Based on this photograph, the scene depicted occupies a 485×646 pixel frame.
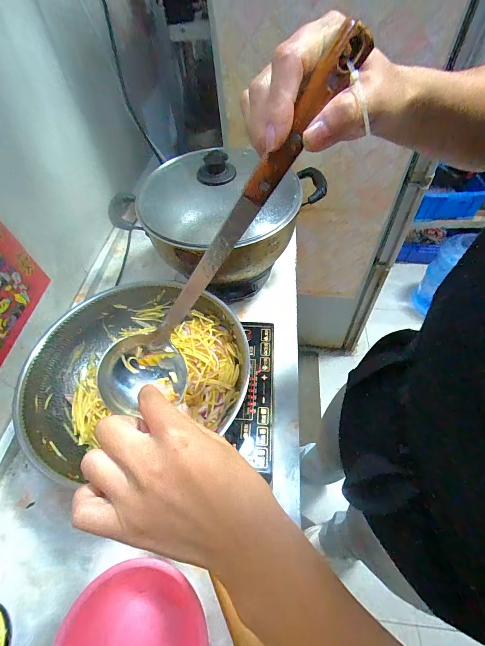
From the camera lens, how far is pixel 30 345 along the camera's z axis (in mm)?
552

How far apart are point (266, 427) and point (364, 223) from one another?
697 millimetres

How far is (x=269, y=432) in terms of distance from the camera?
0.470 metres

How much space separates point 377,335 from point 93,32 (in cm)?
142.0

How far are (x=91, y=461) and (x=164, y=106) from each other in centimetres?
127.1

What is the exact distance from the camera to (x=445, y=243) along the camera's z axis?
4.554 feet

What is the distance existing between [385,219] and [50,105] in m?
0.872

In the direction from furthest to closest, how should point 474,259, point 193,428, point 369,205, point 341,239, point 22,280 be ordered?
1. point 474,259
2. point 341,239
3. point 369,205
4. point 22,280
5. point 193,428

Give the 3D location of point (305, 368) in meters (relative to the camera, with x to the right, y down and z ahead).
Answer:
(0.298, 0.213, 1.427)

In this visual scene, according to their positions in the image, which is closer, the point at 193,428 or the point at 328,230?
the point at 193,428

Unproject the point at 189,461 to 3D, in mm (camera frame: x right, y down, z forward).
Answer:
(-29, 75, 163)

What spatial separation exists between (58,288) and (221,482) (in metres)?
0.623

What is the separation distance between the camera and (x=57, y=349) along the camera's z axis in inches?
19.23

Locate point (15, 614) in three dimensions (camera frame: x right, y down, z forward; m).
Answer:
(-0.295, 0.380, 0.393)

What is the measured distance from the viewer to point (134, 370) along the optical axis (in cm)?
26.4

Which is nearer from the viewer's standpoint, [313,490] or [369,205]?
[369,205]

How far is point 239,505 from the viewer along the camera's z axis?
166 mm

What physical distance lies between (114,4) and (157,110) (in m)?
0.266

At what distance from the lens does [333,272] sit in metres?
1.057

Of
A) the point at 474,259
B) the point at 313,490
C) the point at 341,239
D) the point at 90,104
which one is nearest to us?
the point at 90,104

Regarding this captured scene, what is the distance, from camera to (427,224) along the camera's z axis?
1501mm

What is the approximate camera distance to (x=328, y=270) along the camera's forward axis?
1052mm

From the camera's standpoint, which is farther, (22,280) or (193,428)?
(22,280)
